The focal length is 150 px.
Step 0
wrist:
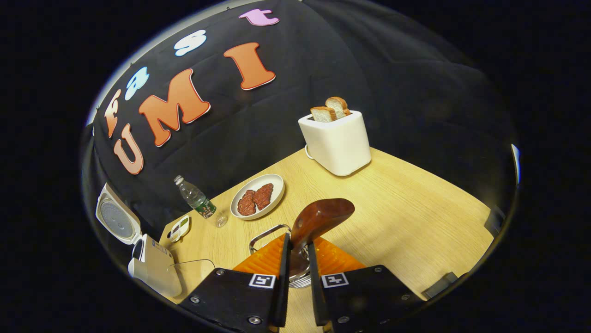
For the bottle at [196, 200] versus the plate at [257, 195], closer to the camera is the bottle.
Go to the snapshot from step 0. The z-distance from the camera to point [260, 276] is six centimetres.
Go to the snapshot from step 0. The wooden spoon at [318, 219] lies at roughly eight centimetres from the camera.
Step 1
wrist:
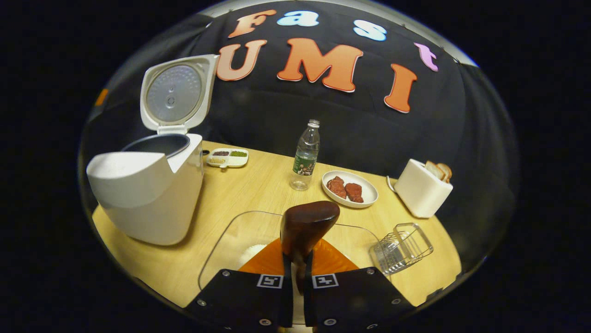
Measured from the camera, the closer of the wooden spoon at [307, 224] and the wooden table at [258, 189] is the wooden spoon.
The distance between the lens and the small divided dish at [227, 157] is fifty-three centimetres.
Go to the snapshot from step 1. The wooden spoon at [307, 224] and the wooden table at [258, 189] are thirty-five centimetres apart.
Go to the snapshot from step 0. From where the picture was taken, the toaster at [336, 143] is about thirty-one centimetres away.
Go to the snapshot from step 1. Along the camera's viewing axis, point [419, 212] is thirty-four centimetres out.
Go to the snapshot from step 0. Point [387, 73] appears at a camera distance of forty-seven centimetres.
